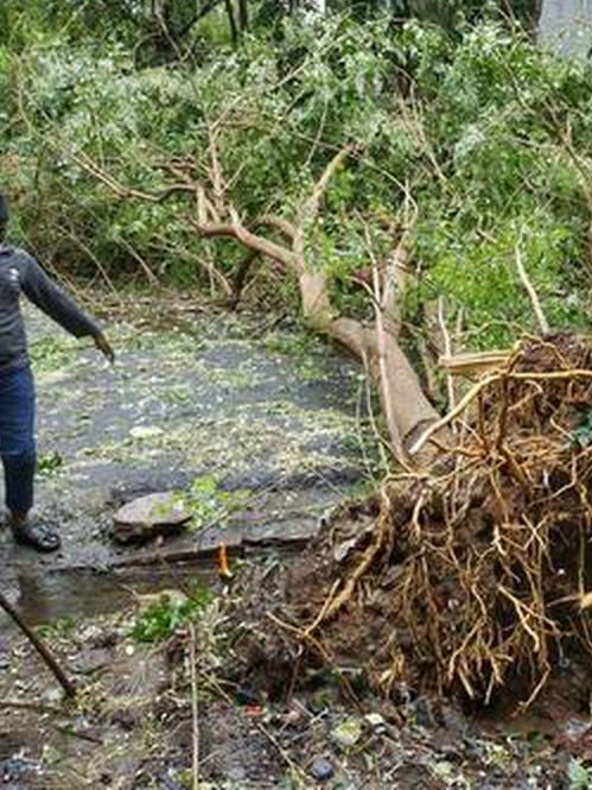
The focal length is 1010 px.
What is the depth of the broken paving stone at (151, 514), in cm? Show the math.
Opposite edges: (110, 531), (190, 509)
True size ≈ 38.1 cm
Size in pixels = √((190 − 110)² + (531 − 509)²) = 83 px
Depth = focal length × true size / size in pixels = 1010 × 38.1 / 83 = 463.6 cm
